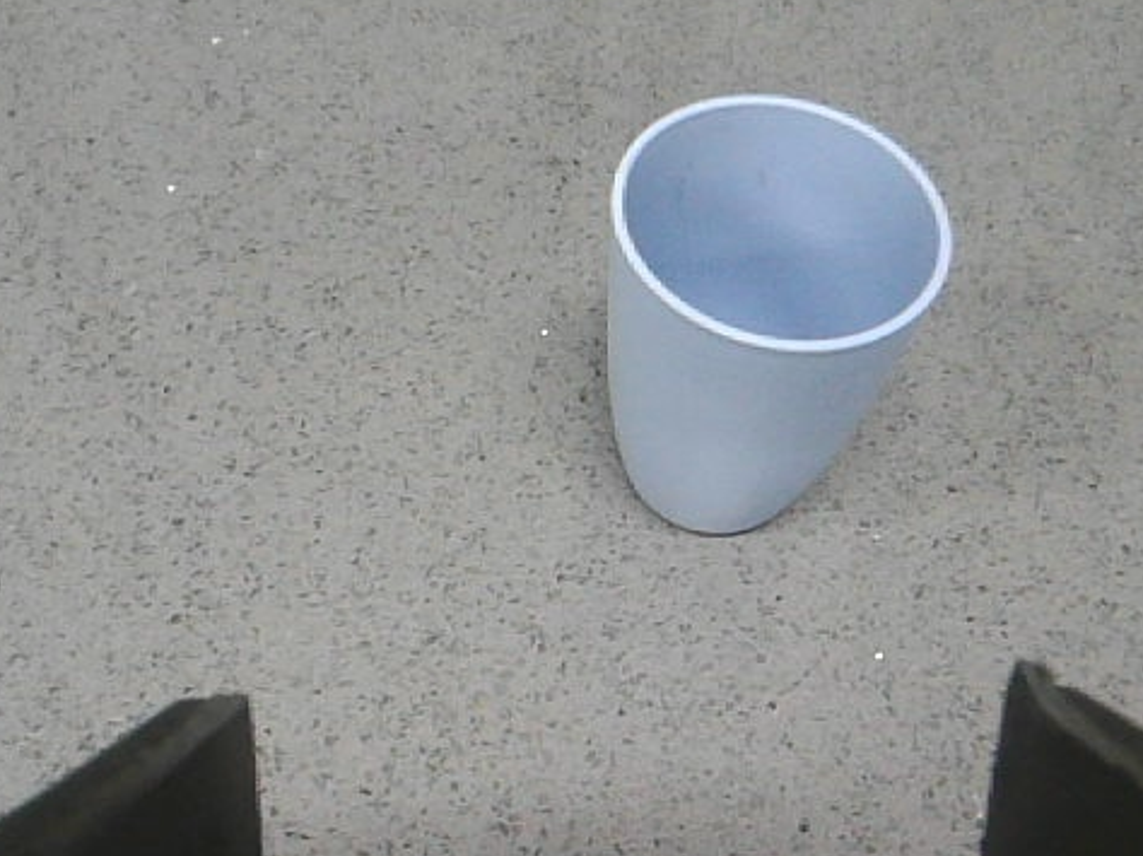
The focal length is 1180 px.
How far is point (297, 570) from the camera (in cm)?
32.6
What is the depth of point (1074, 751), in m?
0.094
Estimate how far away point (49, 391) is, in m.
0.348
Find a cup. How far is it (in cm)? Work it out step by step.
Location: (780, 235)
Endpoints: (780, 97), (780, 509)
Apparent size = 509 - 97 = 412 px
Actual size ≈ 10.8 cm
Distance from the camera = focal length * actual size / apparent size = 1180 * 10.8 / 412 = 30.9 cm
